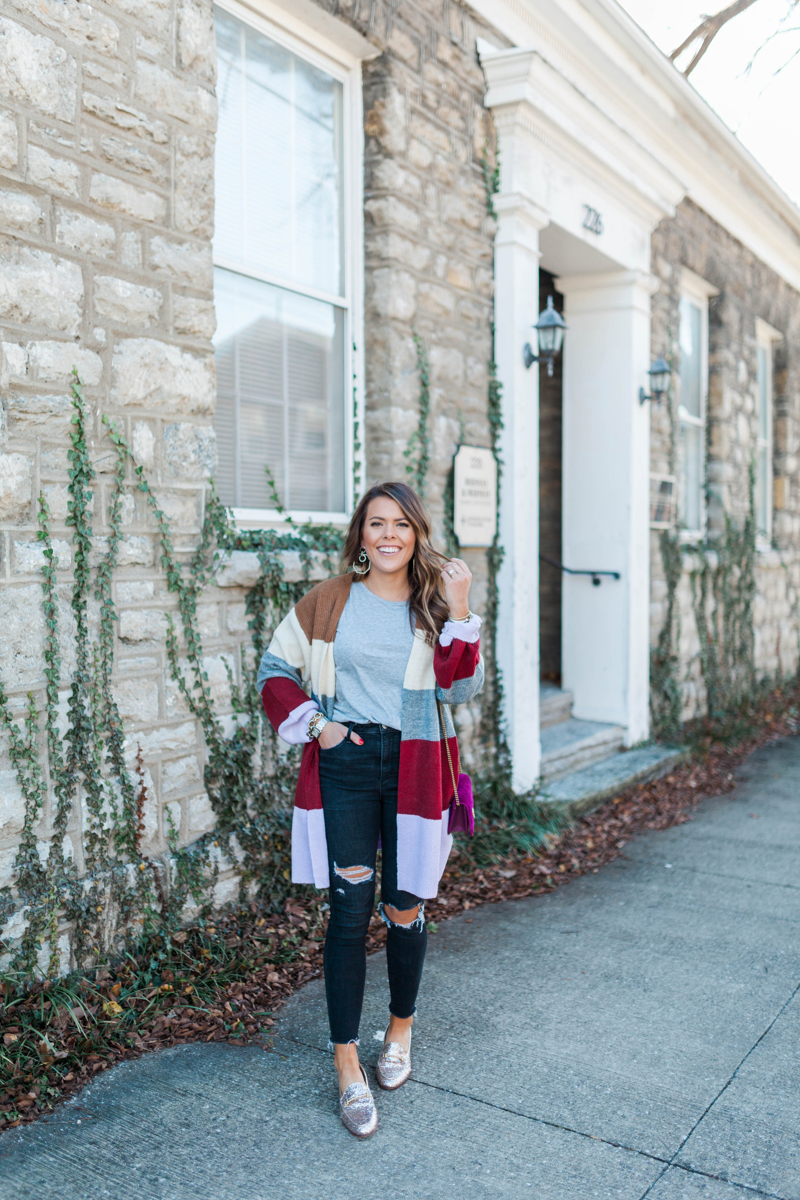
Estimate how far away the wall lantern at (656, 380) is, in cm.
673.8
